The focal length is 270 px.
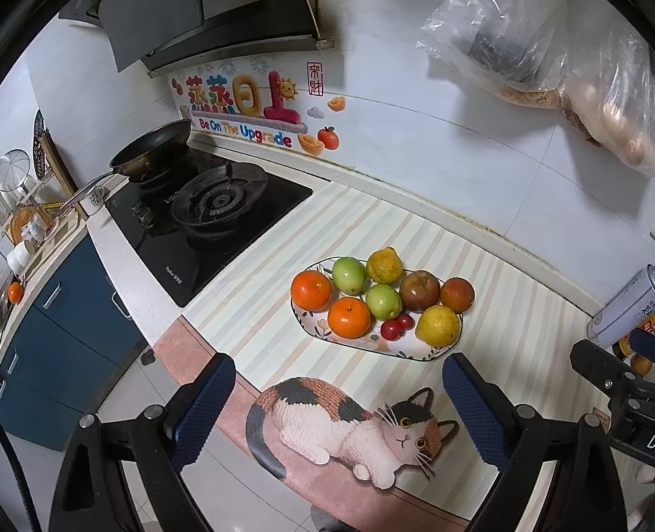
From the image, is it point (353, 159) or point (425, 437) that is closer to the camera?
point (425, 437)

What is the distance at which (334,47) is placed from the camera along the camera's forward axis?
0.400 metres

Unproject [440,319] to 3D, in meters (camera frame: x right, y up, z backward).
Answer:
(0.157, -0.073, -0.345)

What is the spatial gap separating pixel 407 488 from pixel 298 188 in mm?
652

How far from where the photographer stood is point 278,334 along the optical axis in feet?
1.377

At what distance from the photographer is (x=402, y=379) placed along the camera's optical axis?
36.3 centimetres

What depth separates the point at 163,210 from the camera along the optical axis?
0.648m

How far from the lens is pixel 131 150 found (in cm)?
71.9

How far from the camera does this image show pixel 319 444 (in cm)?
31.1

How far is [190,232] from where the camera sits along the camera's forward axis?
57.1 centimetres

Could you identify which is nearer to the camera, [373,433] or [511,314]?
[373,433]

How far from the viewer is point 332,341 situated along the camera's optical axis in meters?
0.377

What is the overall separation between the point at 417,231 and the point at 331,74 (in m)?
0.381

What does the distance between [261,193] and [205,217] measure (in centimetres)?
14.0

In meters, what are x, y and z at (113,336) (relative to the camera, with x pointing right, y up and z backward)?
(-1.042, -0.323, -0.972)

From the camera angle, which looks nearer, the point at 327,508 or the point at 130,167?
the point at 327,508

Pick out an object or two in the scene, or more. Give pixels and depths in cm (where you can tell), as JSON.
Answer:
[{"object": "wall sticker", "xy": [247, 110], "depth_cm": 67.3}, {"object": "range hood", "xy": [195, 23]}, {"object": "black gas stove", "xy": [203, 225], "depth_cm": 51.2}, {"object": "kitchen desk", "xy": [265, 313], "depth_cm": 44.5}, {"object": "white tiled wall", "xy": [423, 154], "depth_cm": 47.3}]

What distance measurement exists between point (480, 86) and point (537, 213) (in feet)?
0.835
